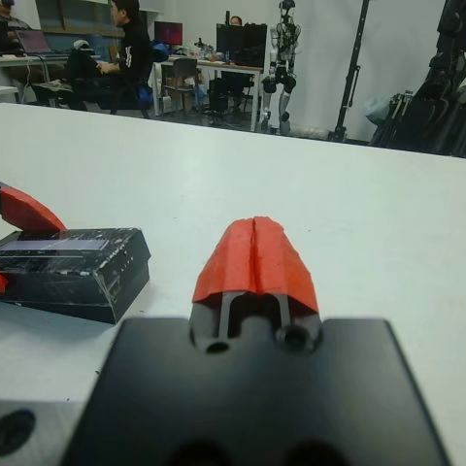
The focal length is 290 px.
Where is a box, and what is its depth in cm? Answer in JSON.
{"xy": [84, 274], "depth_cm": 16.9}
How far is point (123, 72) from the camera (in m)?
2.14
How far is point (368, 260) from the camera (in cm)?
27.4
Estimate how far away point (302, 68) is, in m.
3.13
